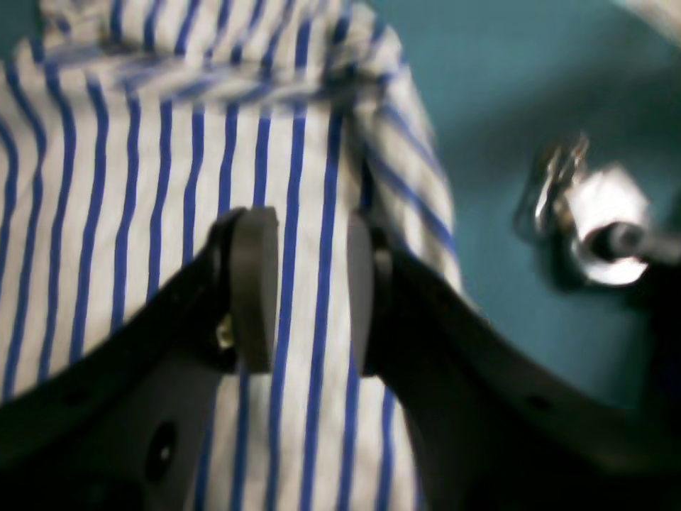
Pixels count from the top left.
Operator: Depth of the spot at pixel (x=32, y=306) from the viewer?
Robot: 18.7 cm
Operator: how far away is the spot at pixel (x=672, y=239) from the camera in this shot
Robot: 16.7 cm
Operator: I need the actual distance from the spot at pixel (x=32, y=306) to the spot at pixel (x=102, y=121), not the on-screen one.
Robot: 10.3 cm
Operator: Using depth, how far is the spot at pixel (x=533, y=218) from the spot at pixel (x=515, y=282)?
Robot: 3.2 cm
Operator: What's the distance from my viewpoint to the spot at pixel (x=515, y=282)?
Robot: 19.1 cm
